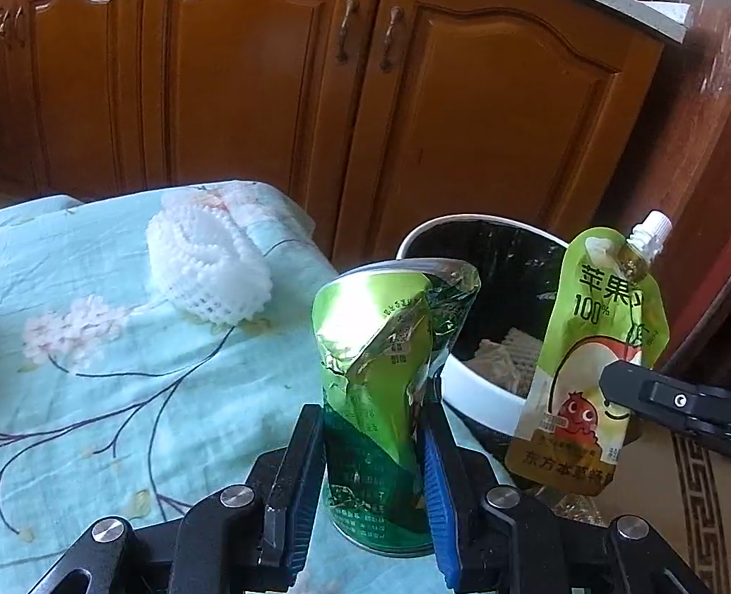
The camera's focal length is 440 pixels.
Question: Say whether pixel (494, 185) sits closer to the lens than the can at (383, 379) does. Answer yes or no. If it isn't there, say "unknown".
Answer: no

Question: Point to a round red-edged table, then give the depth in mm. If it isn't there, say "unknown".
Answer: unknown

